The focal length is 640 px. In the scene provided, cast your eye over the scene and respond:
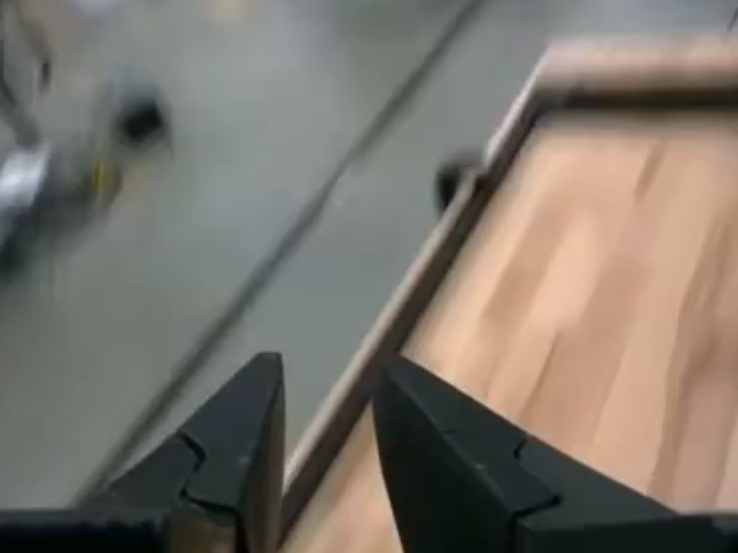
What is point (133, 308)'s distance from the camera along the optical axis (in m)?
2.31

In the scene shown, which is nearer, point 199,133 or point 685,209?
point 685,209

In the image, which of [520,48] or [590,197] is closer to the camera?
[590,197]

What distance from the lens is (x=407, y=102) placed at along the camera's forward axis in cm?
269.2

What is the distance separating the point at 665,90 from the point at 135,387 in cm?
175.9

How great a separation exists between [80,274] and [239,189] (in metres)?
0.77

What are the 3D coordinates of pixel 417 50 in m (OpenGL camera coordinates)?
(0.208, 1.023, -2.941)

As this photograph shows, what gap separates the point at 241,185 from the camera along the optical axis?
8.673 feet

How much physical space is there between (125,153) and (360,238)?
63.07 inches

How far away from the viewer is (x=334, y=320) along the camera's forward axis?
78.00 inches

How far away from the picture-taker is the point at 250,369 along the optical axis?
94 millimetres

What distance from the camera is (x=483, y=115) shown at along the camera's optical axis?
2.45 meters

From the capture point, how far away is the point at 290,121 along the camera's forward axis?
9.399ft

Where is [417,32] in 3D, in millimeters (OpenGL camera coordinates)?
(217, 1150, -3063)

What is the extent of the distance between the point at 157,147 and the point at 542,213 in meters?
2.77

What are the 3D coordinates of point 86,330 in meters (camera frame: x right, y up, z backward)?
(-1.076, -0.205, -2.312)

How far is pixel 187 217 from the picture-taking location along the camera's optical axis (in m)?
2.62

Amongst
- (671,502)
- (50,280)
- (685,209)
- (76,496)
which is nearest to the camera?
(671,502)

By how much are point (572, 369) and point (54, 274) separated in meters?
2.59

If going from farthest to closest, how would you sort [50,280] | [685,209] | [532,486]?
[50,280]
[685,209]
[532,486]

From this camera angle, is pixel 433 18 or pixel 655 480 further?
pixel 433 18

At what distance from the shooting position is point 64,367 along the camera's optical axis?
2196 millimetres

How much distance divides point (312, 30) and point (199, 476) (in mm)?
3651
